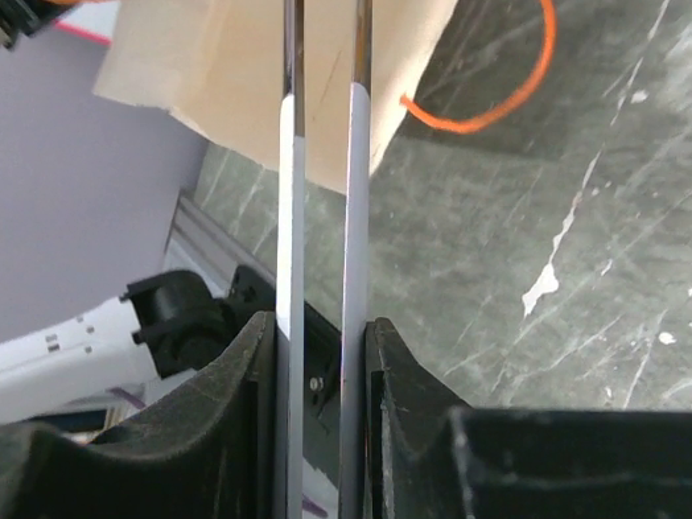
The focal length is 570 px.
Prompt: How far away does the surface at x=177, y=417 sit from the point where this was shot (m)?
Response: 0.083 meters

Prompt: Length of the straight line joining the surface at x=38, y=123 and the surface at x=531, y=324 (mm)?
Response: 578 millimeters

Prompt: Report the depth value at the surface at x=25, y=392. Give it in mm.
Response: 444 millimeters

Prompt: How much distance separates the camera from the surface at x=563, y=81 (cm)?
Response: 37.5 centimeters

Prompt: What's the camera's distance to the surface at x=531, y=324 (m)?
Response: 0.380 meters

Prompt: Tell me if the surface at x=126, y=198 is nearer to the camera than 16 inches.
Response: nope

